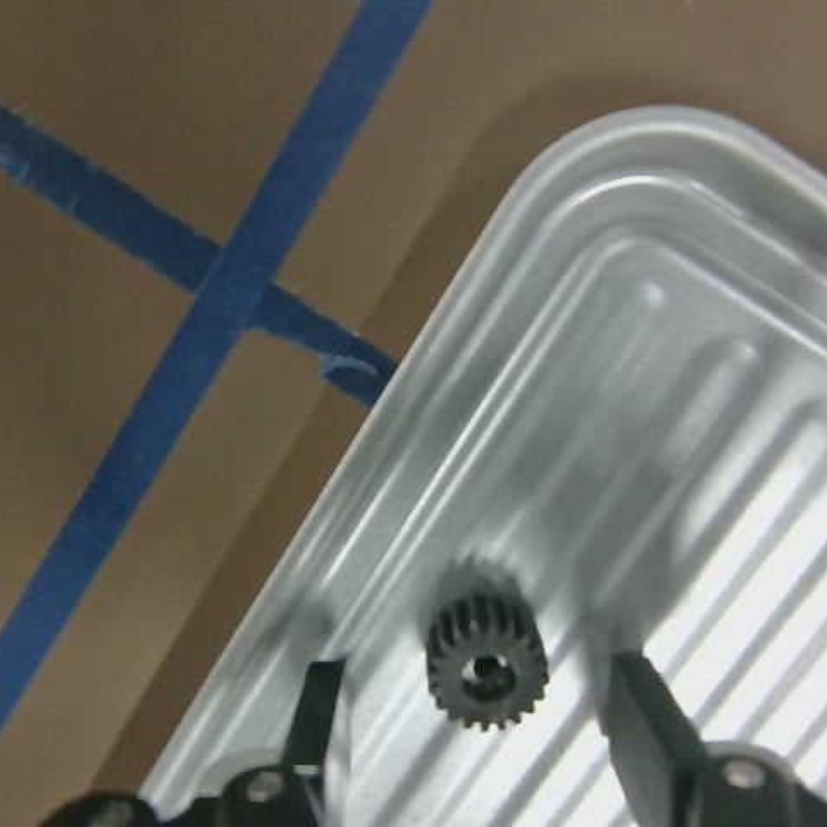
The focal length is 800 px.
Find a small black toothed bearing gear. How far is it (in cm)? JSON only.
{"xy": [486, 655], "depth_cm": 14.2}
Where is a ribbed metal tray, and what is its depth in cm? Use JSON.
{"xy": [677, 400], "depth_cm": 14.4}
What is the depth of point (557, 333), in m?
0.142
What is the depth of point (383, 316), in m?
0.143
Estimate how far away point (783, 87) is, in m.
0.135
